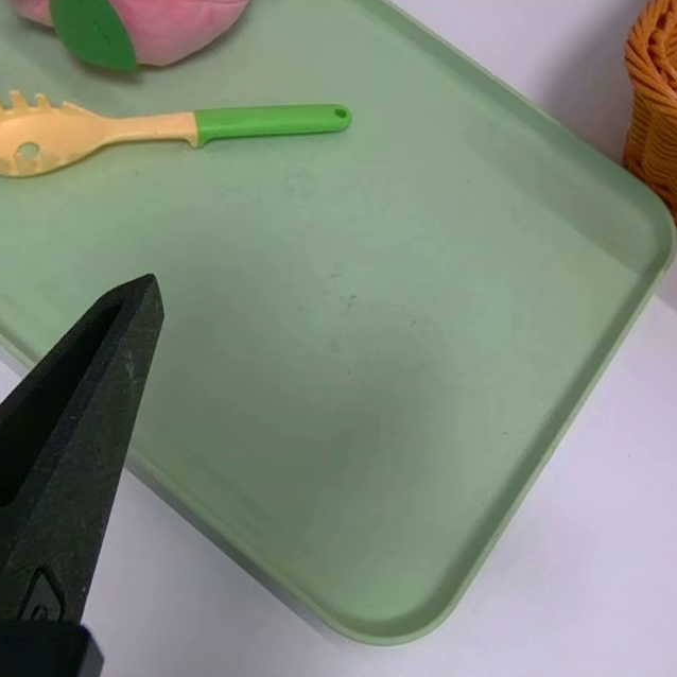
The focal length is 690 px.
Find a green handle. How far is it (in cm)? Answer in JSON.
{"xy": [307, 118], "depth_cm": 33.4}
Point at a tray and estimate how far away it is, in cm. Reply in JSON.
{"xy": [411, 261], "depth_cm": 32.6}
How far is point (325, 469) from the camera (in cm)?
27.9
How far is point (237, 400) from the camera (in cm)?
28.3
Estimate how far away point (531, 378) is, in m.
0.312
